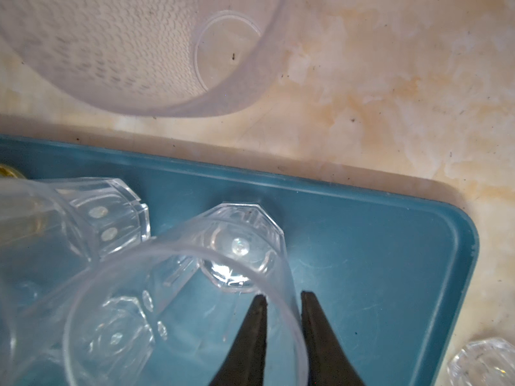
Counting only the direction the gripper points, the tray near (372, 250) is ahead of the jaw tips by 6.5 cm.
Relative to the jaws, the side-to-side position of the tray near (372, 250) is 6.7 cm right.
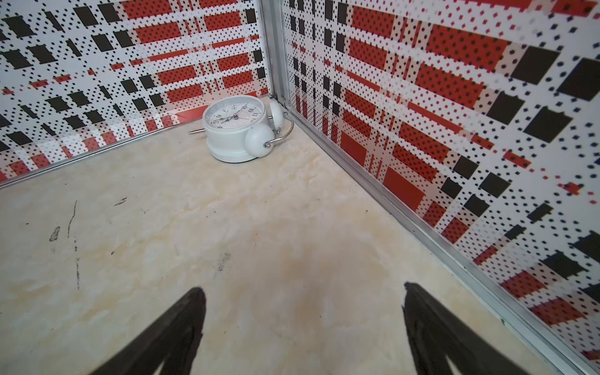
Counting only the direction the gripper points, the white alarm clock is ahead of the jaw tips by 25.6 cm.
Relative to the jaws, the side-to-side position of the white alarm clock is 9.6 cm left.
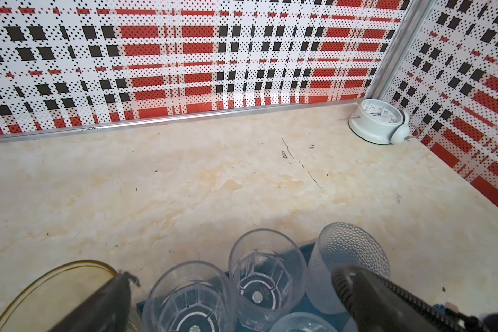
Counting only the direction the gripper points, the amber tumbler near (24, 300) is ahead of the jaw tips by 3.9 cm.
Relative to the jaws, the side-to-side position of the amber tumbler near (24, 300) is 15.0 cm left.
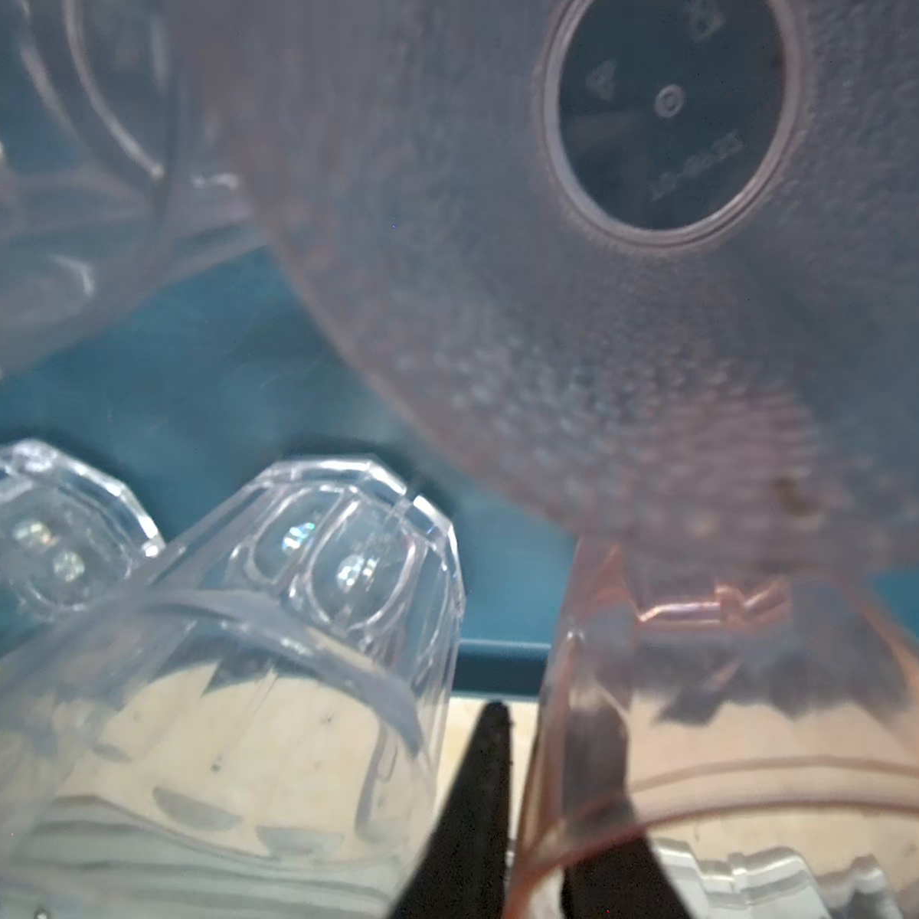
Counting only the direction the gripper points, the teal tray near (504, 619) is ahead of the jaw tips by 5.6 cm.
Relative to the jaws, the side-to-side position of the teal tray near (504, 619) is 0.8 cm left.
